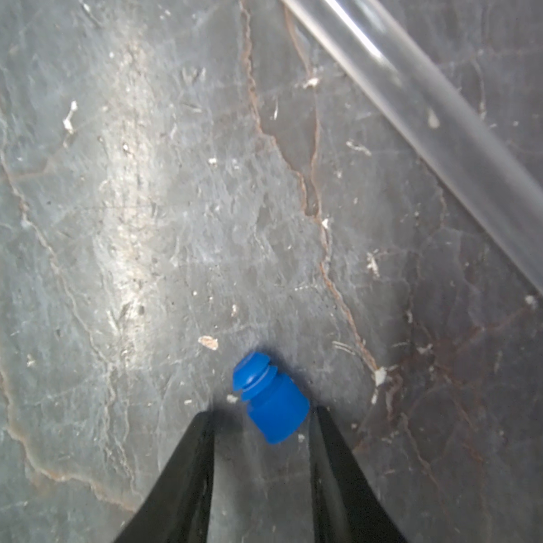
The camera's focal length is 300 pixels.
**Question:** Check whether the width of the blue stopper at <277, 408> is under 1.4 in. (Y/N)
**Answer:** Y.

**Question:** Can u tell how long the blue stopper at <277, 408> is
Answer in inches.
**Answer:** 1.0 in.

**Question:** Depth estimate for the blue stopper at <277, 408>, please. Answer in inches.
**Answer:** 3.6 in.

